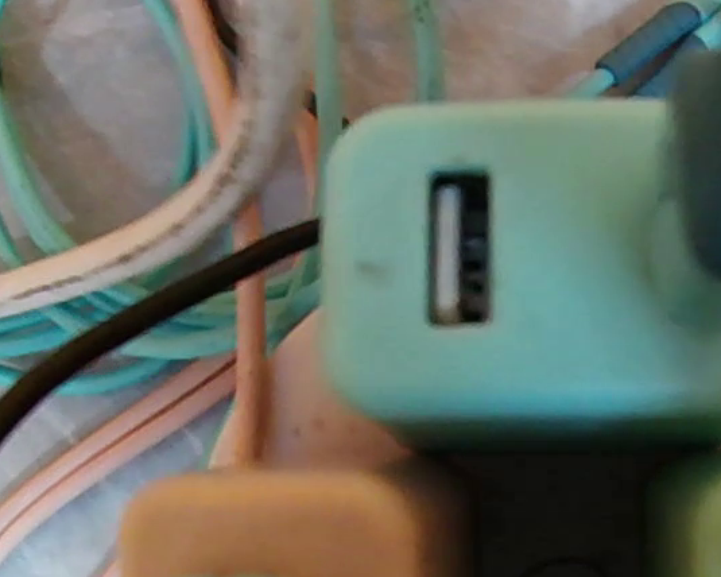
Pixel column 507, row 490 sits 3.9 in from the camera.
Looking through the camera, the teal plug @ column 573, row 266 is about 2.7 in away.
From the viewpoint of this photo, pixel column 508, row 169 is 2.8 in away.
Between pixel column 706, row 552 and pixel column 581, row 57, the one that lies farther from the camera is pixel column 581, row 57.
